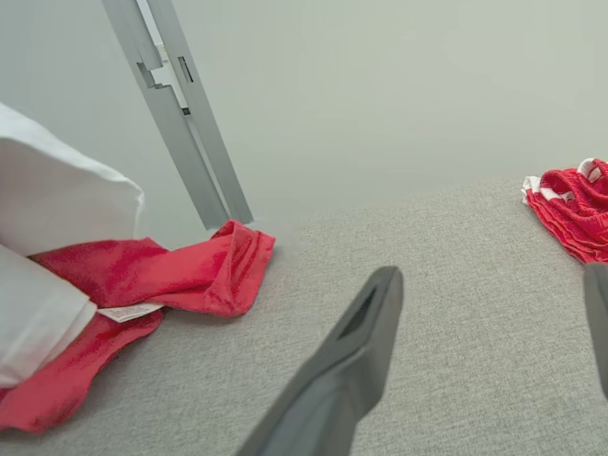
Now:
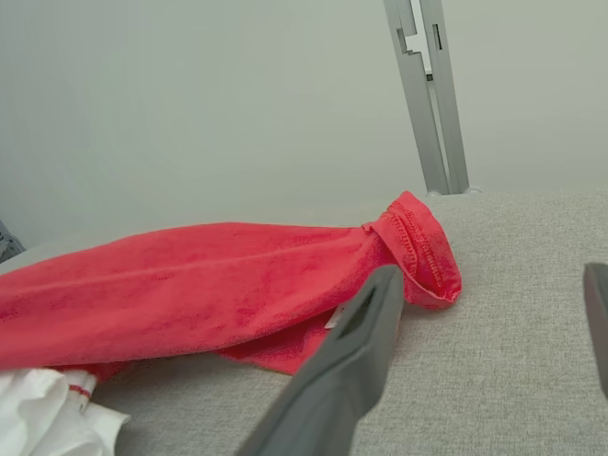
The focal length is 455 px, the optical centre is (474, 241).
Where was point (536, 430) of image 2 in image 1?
[226, 446]
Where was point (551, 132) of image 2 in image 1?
[327, 157]
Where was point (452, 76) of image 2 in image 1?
[210, 109]
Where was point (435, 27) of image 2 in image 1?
[181, 59]
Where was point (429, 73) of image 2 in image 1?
[184, 107]
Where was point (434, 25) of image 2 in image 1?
[180, 57]
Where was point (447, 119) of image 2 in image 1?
[215, 153]
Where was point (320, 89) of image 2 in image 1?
[56, 131]
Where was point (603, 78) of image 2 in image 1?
[367, 103]
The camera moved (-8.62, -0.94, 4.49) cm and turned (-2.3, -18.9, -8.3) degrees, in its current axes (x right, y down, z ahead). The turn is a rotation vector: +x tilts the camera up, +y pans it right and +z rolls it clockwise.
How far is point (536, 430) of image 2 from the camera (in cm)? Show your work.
In image 1: (226, 446)
Lens distortion: small
With the camera's turn undone = (226, 446) rotated by (2.3, 18.9, 8.3) degrees = (377, 379)
Disparity in x = 377 - 536 = -159 px
Pixels from centre = 377 - 474 = -97 px
Depth = (focal length · move right - pixels from centre · move ahead) / disparity = (455 · (-8.62) - (-97) · 4.49) / (-159) = (-3922.1 - (-435.53)) / (-159) = -3486.57 / (-159) = 21.9 cm
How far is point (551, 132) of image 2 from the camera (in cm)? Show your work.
In image 1: (327, 157)
Lens distortion: small
With the camera's turn undone = (327, 157) rotated by (2.3, 18.9, 8.3) degrees = (495, 133)
Disparity in x = 495 - 551 = -56 px
Pixels from centre = 495 - 474 = 21 px
Depth = (focal length · move right - pixels from centre · move ahead) / disparity = (455 · (-8.62) - 21 · 4.49) / (-56) = (-3922.1 - 94.29) / (-56) = -4016.39 / (-56) = 71.7 cm
